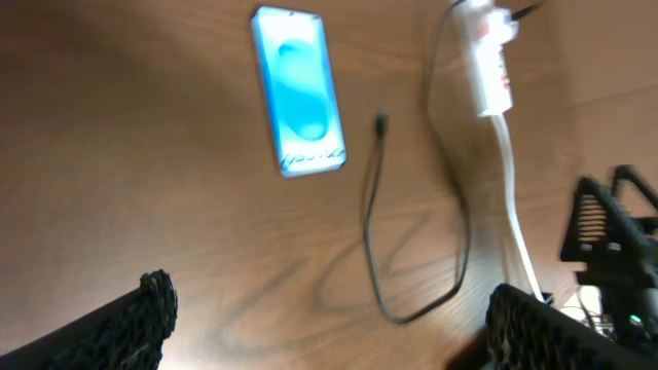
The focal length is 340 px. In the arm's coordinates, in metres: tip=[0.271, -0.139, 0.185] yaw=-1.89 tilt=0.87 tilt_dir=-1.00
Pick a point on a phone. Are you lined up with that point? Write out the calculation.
Phone: at (299, 90)
Going straight down, the gripper lands at: (174, 267)
Offset right in the image ≈ 0.095 m
Offset up in the image ≈ 0.163 m
Image right, in the arm's axes = (cos(yaw), sin(yaw)) = (cos(-1.89), sin(-1.89)) = (-0.314, -0.949)
Image up, in the arm's axes = (-sin(yaw), cos(yaw)) = (0.949, -0.314)
Move = offset right × image right + offset up × image up = 0.095 × (-0.314, -0.949) + 0.163 × (0.949, -0.314) = (0.125, -0.141) m
Target = tip + move = (0.271, -0.139) + (0.125, -0.141) = (0.396, -0.280) m
Distance to move = √(0.125² + (-0.141)²) = 0.188 m
Lined up (within 0.02 m)? 0.188 ≥ 0.02, so no
